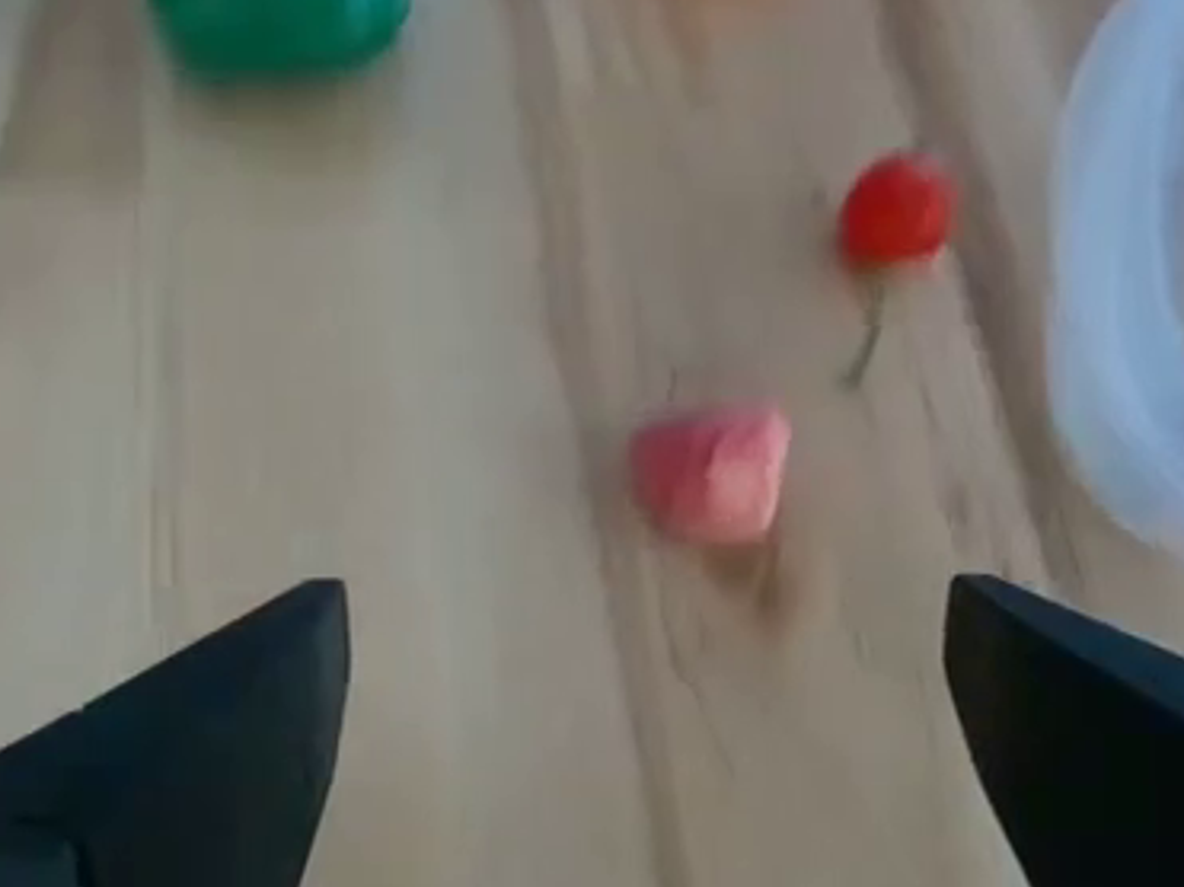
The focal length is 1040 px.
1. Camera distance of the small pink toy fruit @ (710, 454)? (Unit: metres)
Approx. 0.198 metres
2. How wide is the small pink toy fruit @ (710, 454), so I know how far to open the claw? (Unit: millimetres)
Approx. 29 millimetres
